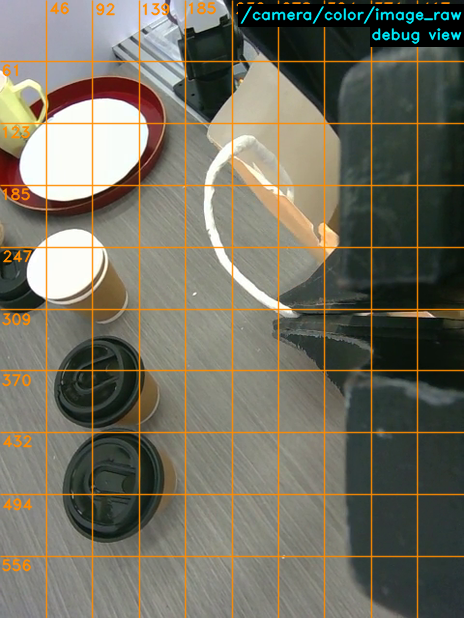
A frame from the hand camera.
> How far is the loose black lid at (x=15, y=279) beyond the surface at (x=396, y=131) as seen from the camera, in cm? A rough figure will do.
47 cm.
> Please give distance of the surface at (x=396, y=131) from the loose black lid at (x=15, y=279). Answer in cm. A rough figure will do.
56 cm.
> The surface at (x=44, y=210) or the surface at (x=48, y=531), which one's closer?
The surface at (x=48, y=531).
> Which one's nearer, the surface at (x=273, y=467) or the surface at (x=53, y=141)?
The surface at (x=273, y=467).
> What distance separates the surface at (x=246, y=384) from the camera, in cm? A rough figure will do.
43 cm.
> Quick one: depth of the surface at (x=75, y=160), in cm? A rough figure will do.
60 cm.
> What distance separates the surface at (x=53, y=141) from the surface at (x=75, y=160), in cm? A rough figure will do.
6 cm.
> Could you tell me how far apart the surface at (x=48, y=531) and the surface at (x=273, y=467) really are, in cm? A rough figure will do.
25 cm.
